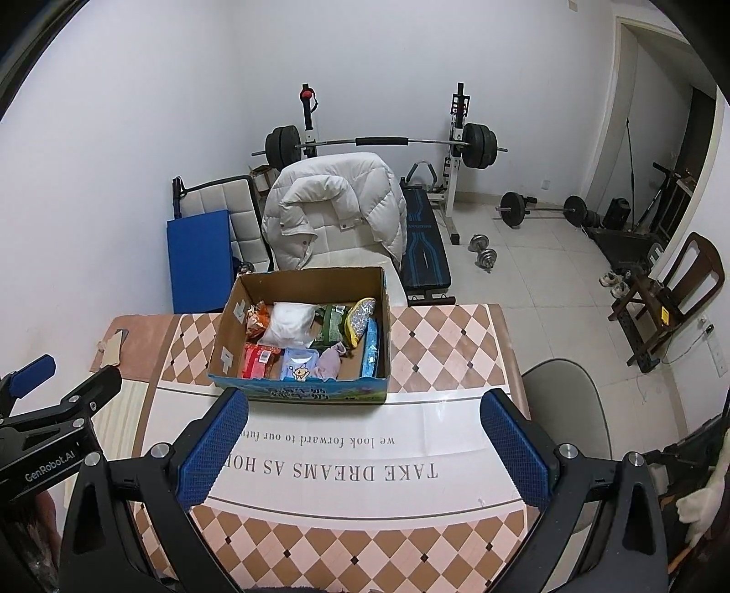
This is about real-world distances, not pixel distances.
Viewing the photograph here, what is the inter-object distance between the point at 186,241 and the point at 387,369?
3.375 feet

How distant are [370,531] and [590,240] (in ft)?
9.270

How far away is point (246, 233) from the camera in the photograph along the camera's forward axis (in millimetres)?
1154

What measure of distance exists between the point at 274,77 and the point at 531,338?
7.694ft

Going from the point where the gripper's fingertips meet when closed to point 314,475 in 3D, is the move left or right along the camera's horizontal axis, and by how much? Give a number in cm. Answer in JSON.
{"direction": "left", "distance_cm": 8.9}

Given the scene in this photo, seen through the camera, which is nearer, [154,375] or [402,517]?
[402,517]

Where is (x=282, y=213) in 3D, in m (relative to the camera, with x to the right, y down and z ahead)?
(-0.320, -0.375, 1.042)

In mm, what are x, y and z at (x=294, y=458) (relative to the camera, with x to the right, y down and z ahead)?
(-128, 282, 462)

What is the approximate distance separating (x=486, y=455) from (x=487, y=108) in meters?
2.178

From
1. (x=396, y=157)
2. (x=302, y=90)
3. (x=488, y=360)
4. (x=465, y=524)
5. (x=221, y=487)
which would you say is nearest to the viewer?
(x=465, y=524)

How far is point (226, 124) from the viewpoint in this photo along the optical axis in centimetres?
132.2

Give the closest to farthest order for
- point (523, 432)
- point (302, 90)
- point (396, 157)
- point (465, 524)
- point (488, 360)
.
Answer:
point (523, 432)
point (465, 524)
point (488, 360)
point (302, 90)
point (396, 157)

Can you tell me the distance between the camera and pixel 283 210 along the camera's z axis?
1029 millimetres

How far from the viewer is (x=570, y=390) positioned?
0.413 metres

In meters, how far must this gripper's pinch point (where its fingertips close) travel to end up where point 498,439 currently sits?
0.066

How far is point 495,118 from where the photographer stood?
5.248ft

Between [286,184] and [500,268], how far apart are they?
4.727ft

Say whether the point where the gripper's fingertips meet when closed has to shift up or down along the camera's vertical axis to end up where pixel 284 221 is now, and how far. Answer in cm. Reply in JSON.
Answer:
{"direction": "up", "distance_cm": 38.4}

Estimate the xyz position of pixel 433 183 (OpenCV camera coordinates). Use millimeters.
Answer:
(564, -997, 2049)

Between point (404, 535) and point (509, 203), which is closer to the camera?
point (404, 535)

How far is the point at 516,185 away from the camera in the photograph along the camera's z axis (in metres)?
2.051

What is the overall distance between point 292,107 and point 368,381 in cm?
197.2

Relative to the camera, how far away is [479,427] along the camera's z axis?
1.571 ft

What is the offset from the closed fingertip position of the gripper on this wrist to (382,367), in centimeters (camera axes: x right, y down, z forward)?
(3.8, 8.4, 42.7)

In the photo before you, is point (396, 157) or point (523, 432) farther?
point (396, 157)

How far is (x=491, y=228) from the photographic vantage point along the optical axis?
6.579ft

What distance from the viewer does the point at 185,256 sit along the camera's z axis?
101.1cm
